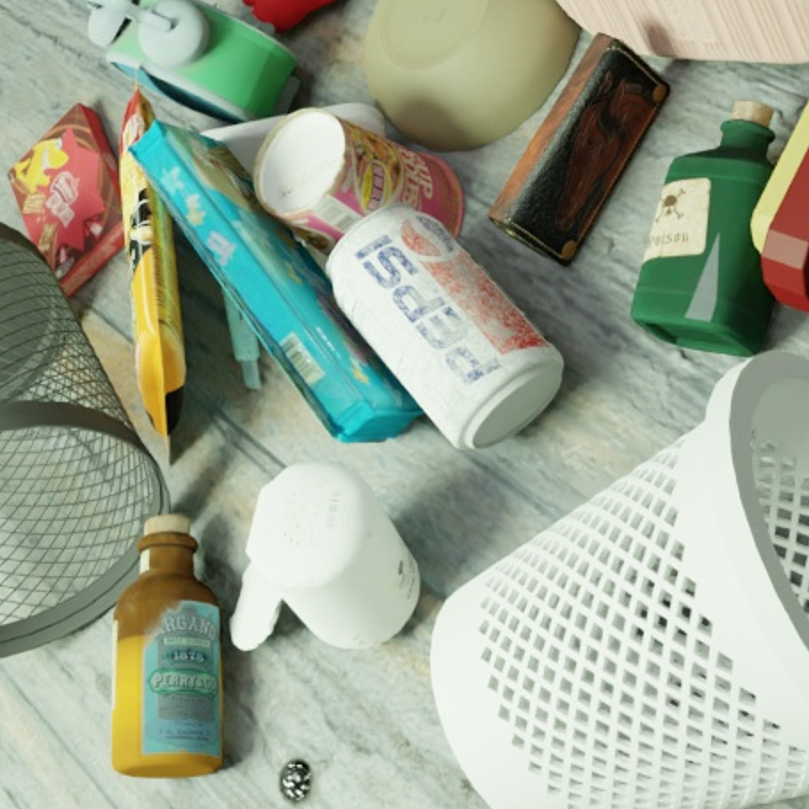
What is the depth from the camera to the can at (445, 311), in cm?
93.1
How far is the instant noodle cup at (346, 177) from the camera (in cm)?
100.6
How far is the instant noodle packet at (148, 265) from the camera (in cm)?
108.6
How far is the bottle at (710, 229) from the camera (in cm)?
86.2
